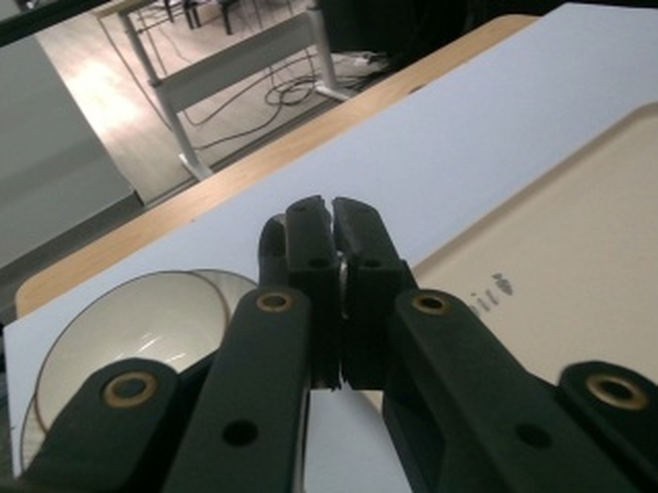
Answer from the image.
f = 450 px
> What distance is the surface at [301, 144] from the camera at?
~22.1 inches.
> What distance is the surface at [62, 128] from the camera at?
~58.0 inches.
> What distance is the surface at [325, 383] from the camera at?
~3.6 inches.
> What distance is the surface at [66, 74] from the camera at?
~144.0 inches.
